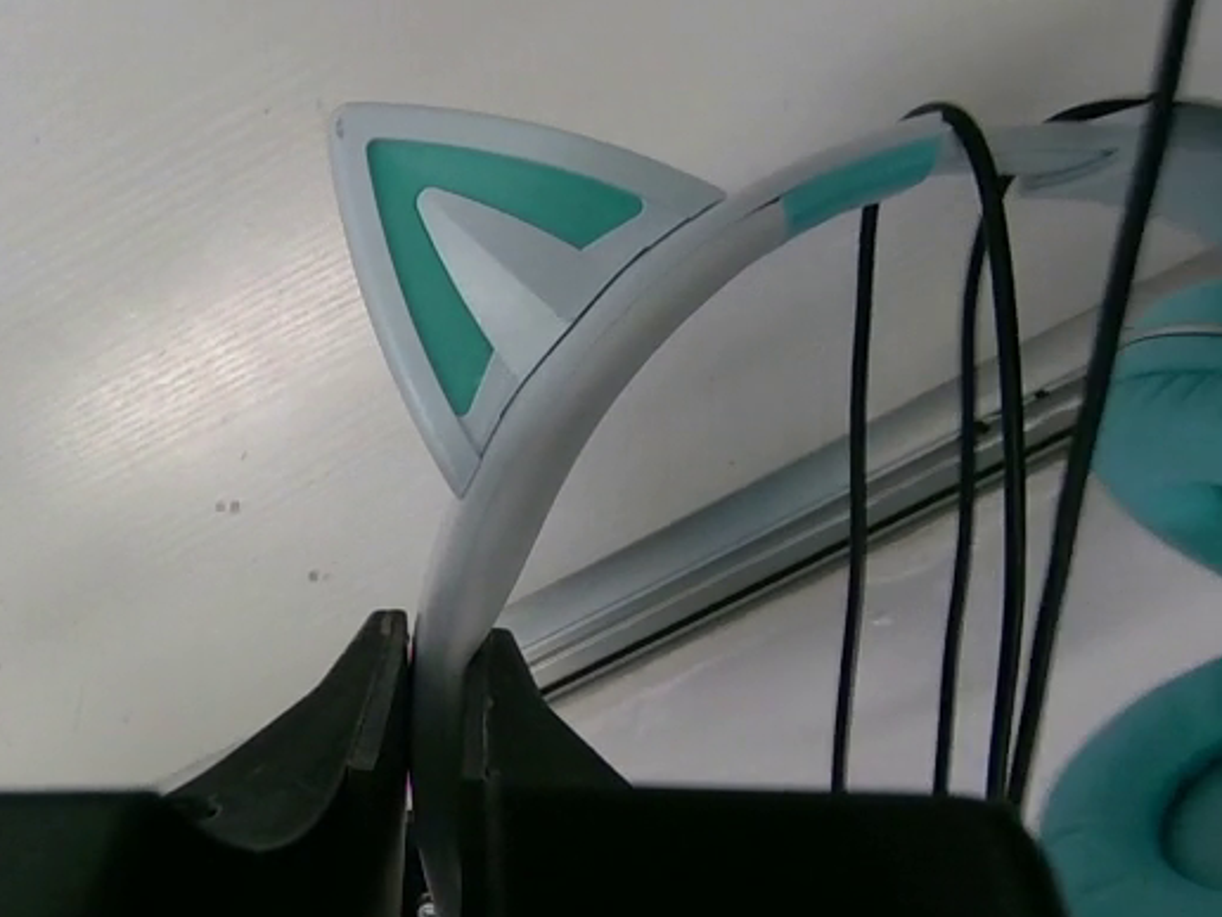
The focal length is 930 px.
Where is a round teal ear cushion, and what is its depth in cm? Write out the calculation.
Location: (1168, 444)
Endpoints: (1167, 299), (1167, 543)
Span in the image = 543 - 299 = 244 px
Actual span ≈ 4.4 cm
Distance from the camera = focal length * actual span / span in the image = 930 * 4.4 / 244 = 16.8 cm
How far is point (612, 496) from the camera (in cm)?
34.2
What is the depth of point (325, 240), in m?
0.32
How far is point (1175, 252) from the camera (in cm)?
31.8
